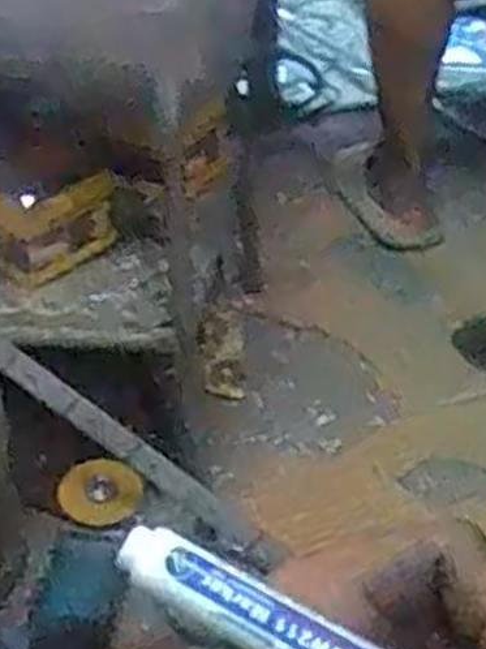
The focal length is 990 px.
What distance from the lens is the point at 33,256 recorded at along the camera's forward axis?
918mm

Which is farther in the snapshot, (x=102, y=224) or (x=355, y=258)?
(x=355, y=258)

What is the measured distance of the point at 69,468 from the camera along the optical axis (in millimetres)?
944

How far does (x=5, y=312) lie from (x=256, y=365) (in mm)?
418

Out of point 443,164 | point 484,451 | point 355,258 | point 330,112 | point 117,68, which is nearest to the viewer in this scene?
point 117,68

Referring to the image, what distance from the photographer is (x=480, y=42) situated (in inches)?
101.57

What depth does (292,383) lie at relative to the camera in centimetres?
120.6

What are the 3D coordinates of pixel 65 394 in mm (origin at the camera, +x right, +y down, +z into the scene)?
(-156, 60, 889)

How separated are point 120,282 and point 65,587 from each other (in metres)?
0.279

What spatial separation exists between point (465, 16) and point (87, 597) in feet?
6.854

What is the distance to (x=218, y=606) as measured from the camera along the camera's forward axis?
0.240 metres

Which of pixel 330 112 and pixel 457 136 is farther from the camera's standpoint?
pixel 330 112

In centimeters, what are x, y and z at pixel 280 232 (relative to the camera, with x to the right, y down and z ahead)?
(5.5, -13.4, 143.2)

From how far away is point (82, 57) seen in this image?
78.7 cm

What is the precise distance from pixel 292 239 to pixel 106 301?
0.568 metres

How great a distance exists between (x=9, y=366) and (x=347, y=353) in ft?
1.659

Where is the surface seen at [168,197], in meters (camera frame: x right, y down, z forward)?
(-0.075, -0.129, 1.002)

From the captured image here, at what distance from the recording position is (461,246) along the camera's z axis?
1631 mm

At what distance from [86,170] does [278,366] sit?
40.4cm

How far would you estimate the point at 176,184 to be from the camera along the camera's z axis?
3.264 ft

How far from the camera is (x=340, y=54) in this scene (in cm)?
235.9

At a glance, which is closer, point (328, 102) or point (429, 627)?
point (429, 627)

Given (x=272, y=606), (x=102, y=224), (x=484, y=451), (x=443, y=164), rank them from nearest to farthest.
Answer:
(x=272, y=606) → (x=102, y=224) → (x=484, y=451) → (x=443, y=164)
